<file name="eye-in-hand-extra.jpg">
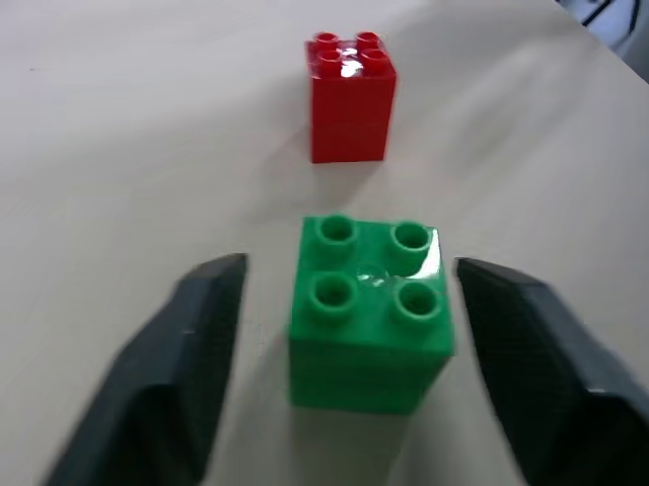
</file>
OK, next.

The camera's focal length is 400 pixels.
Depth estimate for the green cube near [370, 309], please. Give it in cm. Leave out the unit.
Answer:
8.2
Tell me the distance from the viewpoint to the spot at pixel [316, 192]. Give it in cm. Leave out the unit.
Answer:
15.9
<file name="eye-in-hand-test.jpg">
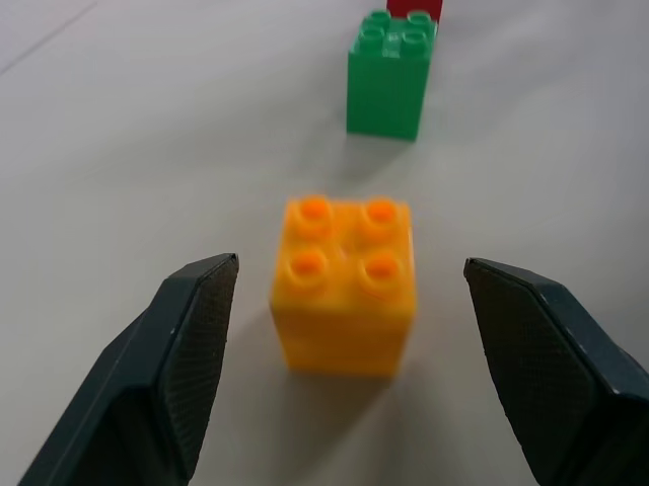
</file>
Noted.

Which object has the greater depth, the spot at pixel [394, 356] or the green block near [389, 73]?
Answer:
green block near [389, 73]
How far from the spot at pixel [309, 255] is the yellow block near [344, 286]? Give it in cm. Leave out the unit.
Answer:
1.0
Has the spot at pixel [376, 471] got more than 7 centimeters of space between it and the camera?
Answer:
yes
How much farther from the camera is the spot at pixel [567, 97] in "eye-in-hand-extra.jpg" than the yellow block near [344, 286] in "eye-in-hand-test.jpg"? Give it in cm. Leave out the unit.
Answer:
11.6
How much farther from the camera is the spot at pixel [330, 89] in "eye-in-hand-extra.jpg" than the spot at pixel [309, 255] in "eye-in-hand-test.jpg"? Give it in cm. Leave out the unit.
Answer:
6.1
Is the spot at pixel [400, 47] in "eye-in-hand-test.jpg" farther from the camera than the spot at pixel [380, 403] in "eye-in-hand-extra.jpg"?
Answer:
yes
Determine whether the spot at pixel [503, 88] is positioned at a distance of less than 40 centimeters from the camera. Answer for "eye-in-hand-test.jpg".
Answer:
yes
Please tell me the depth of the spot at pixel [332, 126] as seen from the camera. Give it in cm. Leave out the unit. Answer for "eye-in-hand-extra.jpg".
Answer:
15.8
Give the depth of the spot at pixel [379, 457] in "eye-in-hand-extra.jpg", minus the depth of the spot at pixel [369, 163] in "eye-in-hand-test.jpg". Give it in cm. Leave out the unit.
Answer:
-6.4
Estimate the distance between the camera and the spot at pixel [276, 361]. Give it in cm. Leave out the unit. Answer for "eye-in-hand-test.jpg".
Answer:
10.6
